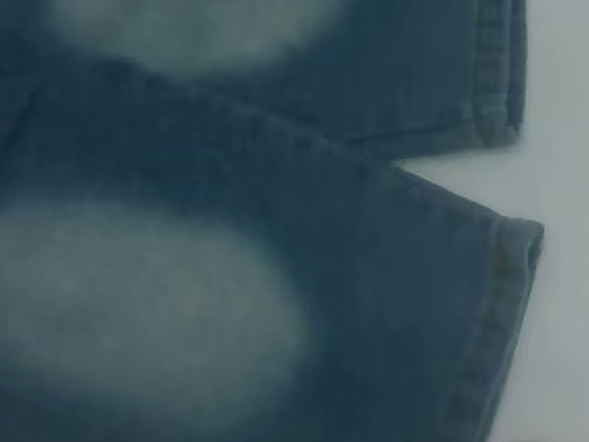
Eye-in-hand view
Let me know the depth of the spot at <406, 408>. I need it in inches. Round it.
About 19 in from the camera.
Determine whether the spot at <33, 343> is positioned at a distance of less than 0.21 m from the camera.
No.
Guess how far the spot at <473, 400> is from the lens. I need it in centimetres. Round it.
Depth: 48 cm.
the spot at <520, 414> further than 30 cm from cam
Yes.
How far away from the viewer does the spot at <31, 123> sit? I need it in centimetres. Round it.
Somewhere near 60 cm.
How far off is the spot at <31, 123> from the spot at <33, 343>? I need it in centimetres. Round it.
Best guess: 13 cm.
